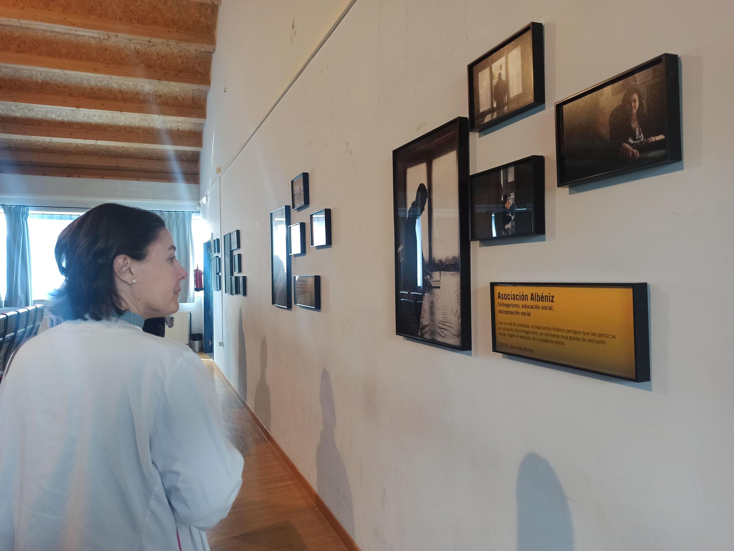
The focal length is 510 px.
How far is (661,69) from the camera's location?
37.3 inches

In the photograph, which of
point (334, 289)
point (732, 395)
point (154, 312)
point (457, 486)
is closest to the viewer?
point (732, 395)

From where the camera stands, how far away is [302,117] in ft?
10.5

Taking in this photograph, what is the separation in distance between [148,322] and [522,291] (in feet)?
9.74

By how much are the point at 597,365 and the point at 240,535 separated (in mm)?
2400

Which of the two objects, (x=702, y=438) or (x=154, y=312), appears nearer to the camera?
(x=702, y=438)

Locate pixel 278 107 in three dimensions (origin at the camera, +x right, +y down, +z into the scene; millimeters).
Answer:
(-651, -1239, 3746)

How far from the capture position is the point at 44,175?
8.46m

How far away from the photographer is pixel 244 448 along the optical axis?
4129 mm

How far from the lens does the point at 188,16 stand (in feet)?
20.7

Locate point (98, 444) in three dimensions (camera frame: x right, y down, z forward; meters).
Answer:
(-0.53, 0.34, 1.01)

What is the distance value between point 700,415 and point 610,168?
20.0 inches

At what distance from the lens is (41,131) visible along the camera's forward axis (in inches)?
296

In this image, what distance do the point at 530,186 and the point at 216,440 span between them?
94 cm

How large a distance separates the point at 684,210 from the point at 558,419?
58 cm

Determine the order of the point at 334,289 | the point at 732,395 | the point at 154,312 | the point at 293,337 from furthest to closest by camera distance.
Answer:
1. the point at 293,337
2. the point at 334,289
3. the point at 154,312
4. the point at 732,395

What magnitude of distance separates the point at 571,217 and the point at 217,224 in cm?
641

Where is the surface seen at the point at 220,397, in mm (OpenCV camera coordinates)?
(-1645, 1369, 5695)

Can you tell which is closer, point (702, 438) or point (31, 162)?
point (702, 438)

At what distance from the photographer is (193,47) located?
6.44m

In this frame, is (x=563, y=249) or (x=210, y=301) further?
(x=210, y=301)

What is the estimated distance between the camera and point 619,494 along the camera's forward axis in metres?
1.09

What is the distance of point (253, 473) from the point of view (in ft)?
11.9
